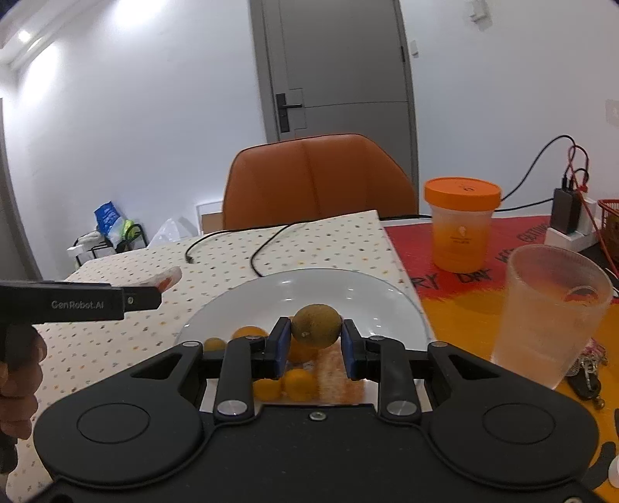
Input: What distance is there between the small round fruit seen at column 316, row 325 and the orange lid seen at column 462, row 195? In centimeters, please. Leave out the unit.
Output: 25.1
Input: Which has more distance from the camera: the frosted plastic cup seen at column 549, row 310 or the spot at column 496, row 303?
Output: spot at column 496, row 303
Input: What distance is the orange lid seen at column 462, row 195 from the camera at? In centimeters, please. Leave out the unit.
Output: 29.1
Input: Need the camera-distance difference: the spot at column 167, row 74 minus the small round fruit seen at column 316, row 325. In centimeters, please. Leave out the unit.
Output: 123.6
Input: Which one is more in the foreground, the spot at column 496, row 331 or the spot at column 177, row 69?
Output: spot at column 496, row 331
Input: What depth does the camera see the spot at column 347, row 110 at? In centimeters, please. Leave out the unit.
Output: 151.9
Input: Guess how far the spot at column 383, row 104 is from the lens. In centimeters, please. Leave out the unit.
Output: 150.1
Input: What is the Euclidean distance between the frosted plastic cup seen at column 549, row 310 and the spot at column 177, row 69? In centimeters, please. Leave out the unit.
Output: 198.0
